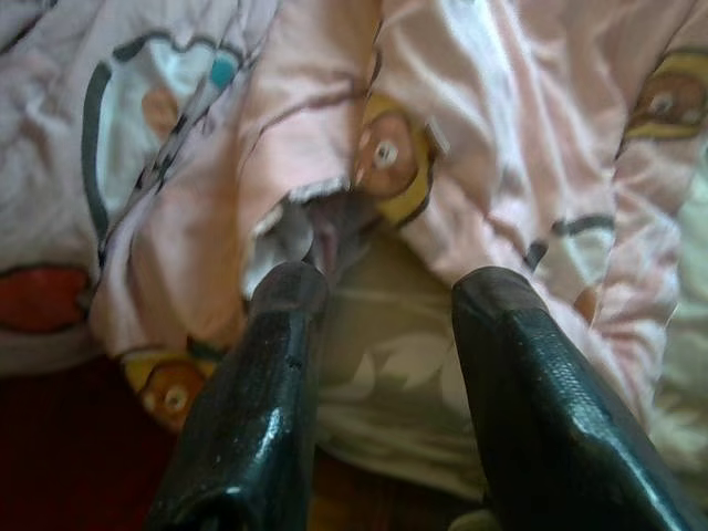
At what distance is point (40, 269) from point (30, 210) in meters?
0.035

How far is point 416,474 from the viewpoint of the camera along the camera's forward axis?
418mm

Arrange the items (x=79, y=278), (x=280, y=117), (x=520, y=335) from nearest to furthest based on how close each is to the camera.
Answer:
(x=520, y=335), (x=280, y=117), (x=79, y=278)

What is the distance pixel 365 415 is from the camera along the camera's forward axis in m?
0.332

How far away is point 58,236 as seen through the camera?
26.4 centimetres

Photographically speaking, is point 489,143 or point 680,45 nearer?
point 489,143

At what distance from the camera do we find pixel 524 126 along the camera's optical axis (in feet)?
0.946

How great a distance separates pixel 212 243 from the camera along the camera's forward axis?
0.267m

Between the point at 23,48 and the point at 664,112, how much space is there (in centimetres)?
42.7

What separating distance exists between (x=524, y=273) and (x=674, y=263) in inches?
3.91

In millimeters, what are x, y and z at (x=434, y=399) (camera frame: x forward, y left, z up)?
(288, -50, -86)

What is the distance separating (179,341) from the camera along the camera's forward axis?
264 millimetres

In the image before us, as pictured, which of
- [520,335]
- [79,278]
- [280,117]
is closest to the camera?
[520,335]

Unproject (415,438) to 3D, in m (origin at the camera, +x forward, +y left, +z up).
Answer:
(0.347, -0.045, -0.133)

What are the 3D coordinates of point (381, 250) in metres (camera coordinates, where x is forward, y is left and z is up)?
(0.286, -0.015, 0.011)

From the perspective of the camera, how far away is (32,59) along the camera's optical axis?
28.3cm

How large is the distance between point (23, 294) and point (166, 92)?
15.7 centimetres

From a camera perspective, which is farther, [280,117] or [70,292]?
[70,292]

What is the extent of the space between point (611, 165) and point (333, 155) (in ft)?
0.636

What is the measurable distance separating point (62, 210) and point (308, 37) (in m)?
0.194

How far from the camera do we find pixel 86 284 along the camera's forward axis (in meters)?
0.284

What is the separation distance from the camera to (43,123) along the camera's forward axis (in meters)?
0.266

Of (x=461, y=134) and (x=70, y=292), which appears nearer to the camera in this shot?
(x=461, y=134)
